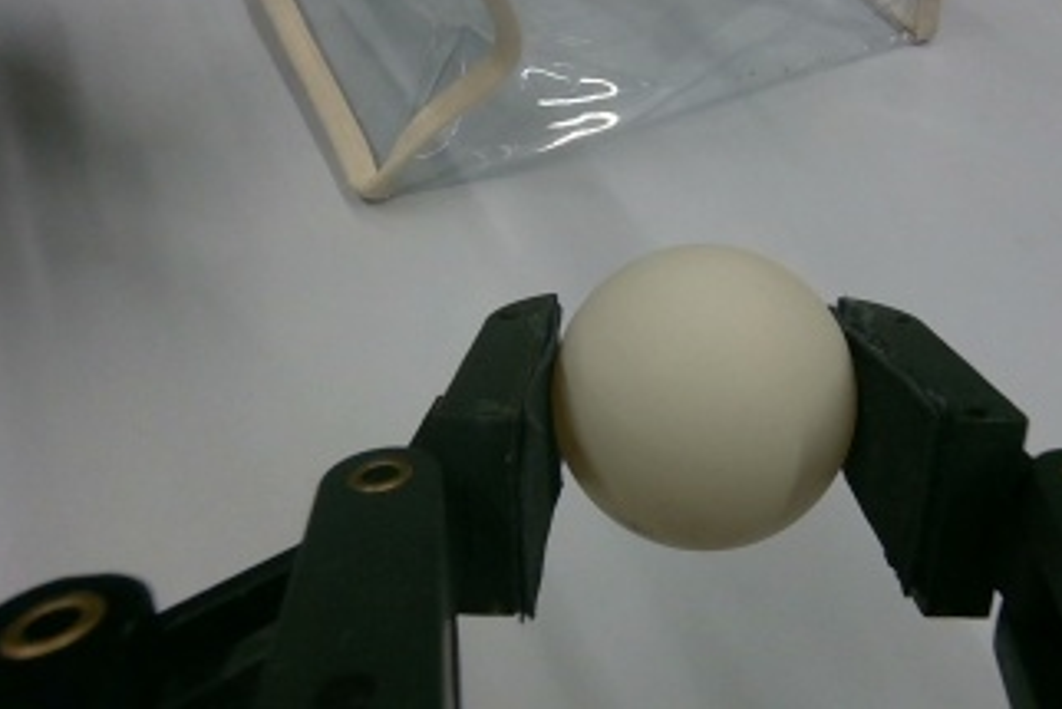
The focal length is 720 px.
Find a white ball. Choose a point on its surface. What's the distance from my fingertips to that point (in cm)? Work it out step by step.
Where the fingertips would meet: at (695, 354), depth ≈ 11.2 cm
White ball: at (704, 390), depth ≈ 6.8 cm
Ahead = object depth - fingertip depth = 6.8 - 11.2 = -4.4 cm
Right of the fingertips ≈ -0.3 cm
Down from the fingertips ≈ 0.1 cm
Total distance = sqrt(ahead^2 + right^2 + down^2) = sqrt((-4.4)^2 + (-0.3)^2 + 0.1^2) = 4.4 cm
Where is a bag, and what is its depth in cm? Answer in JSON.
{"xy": [506, 64], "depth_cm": 21.0}
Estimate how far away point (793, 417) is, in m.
0.070
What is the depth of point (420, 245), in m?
0.224
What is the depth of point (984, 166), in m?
0.269
